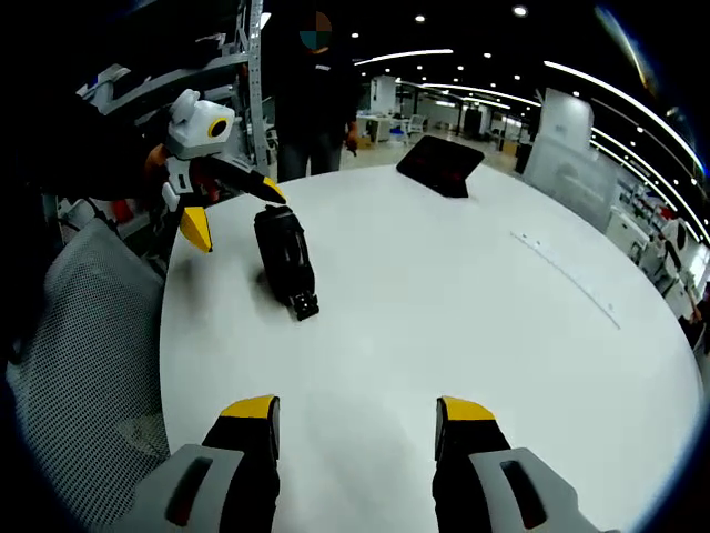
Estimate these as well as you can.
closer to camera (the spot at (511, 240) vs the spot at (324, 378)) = spot at (324, 378)
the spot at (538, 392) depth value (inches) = 6.1
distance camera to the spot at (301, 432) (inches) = 5.8
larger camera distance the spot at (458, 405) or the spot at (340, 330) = spot at (340, 330)
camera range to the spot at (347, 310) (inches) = 9.4
